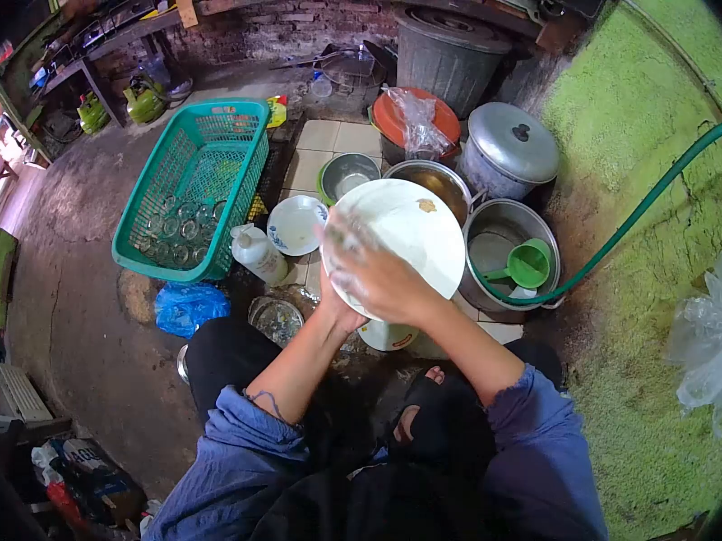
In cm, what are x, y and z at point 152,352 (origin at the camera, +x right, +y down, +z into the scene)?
(-70.7, 28.3, 71.5)

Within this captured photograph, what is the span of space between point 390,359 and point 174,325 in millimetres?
681

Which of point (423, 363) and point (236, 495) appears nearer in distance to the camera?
point (236, 495)

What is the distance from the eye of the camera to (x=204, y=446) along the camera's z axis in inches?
9.47

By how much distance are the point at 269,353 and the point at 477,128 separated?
775 millimetres

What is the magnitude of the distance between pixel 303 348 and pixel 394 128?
74.4cm

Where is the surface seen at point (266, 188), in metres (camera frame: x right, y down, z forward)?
(-0.319, -0.275, 0.875)

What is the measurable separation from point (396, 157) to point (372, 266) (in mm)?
733

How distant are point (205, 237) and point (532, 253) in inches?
41.01

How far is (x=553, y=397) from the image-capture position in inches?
10.16

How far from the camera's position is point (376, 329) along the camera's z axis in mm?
826

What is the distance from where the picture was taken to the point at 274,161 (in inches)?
35.97

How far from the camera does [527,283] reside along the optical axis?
763mm

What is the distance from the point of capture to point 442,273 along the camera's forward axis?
0.391m

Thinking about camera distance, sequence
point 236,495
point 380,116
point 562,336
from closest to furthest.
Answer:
1. point 236,495
2. point 562,336
3. point 380,116

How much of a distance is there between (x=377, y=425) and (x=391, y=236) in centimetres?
53.0

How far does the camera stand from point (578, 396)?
51.3 centimetres

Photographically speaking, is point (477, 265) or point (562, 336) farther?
point (477, 265)

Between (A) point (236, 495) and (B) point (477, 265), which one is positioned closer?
(A) point (236, 495)

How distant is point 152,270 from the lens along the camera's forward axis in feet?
1.889

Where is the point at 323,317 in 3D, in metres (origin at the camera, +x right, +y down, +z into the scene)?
(-0.050, 0.062, 0.361)

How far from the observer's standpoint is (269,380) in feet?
1.059

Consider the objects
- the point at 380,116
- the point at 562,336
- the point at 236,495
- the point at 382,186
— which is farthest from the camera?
the point at 380,116
